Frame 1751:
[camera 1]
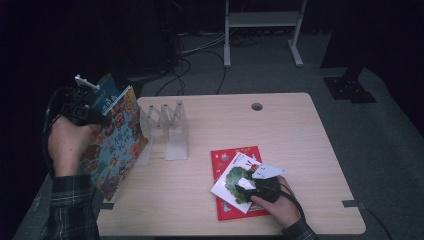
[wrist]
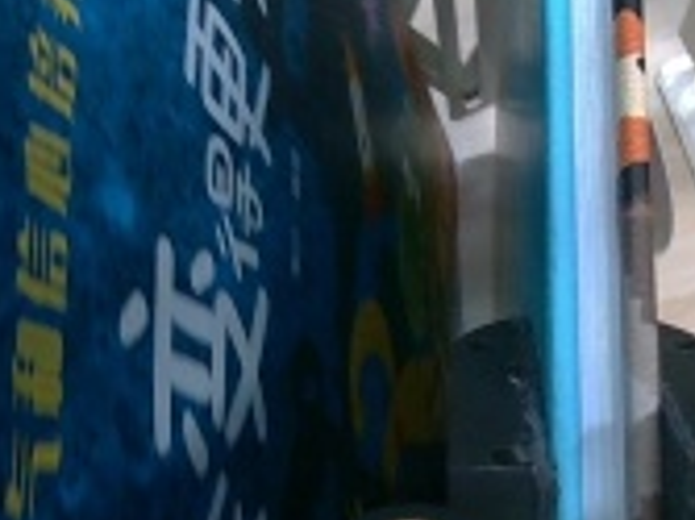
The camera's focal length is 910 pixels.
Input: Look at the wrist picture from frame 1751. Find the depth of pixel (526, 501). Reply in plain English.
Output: Relative to the camera, pixel (526, 501) sits at a depth of 2.9 inches.
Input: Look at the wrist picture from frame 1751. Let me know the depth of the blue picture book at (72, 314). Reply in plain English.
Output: Along the camera's viewing axis, the blue picture book at (72, 314) is 3.6 inches out.
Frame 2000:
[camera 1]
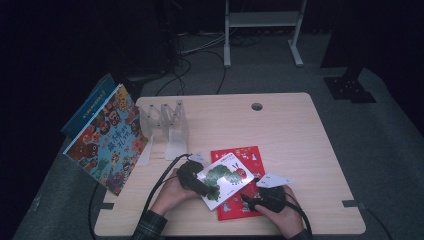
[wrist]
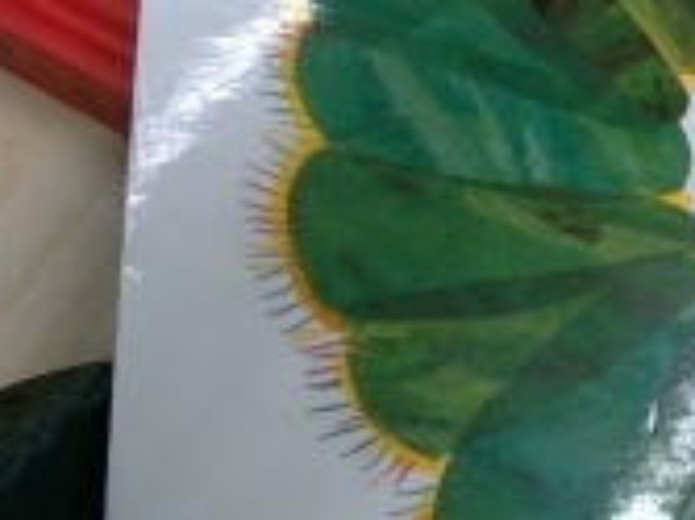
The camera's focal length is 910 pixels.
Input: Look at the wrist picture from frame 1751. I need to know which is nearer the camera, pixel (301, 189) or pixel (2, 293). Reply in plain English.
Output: Of pixel (301, 189) and pixel (2, 293), the one in front from the camera's view is pixel (2, 293).
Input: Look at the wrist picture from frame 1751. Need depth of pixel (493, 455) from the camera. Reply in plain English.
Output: The distance from the camera to pixel (493, 455) is 3.1 inches.
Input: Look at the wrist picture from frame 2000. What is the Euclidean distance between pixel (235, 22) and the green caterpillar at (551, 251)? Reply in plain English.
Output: In the real scene, pixel (235, 22) and the green caterpillar at (551, 251) are separated by 1.5 inches, point to point.
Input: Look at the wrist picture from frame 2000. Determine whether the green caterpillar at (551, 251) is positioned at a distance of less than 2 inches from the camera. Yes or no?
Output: No.
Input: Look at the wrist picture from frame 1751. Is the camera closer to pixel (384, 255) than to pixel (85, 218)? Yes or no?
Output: No.
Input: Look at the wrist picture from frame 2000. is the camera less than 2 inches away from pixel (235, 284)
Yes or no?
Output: No.
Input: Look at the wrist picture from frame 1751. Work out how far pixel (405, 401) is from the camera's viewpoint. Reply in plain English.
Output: Relative to the camera, pixel (405, 401) sits at a depth of 8.9 inches.
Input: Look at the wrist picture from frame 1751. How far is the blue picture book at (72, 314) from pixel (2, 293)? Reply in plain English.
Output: The blue picture book at (72, 314) and pixel (2, 293) are 0.4 inches apart.
